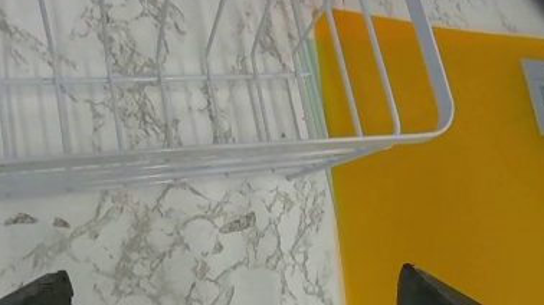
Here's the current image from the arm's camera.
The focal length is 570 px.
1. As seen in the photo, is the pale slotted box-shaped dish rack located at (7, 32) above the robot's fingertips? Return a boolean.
True.
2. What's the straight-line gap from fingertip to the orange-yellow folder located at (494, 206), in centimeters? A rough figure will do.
33 centimeters.
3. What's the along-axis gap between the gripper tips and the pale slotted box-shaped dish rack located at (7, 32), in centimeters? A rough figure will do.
21 centimeters.
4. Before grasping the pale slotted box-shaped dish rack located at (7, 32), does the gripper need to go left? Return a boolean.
True
